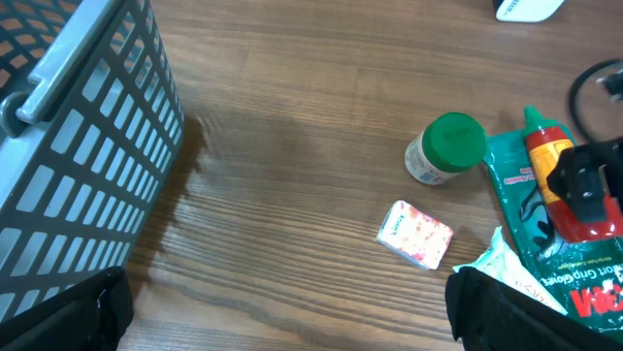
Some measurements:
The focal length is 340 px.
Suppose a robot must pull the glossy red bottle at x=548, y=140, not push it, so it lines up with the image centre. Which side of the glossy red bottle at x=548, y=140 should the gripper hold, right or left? left
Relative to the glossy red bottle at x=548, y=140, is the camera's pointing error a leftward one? yes
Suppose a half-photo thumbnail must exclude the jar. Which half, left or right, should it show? left
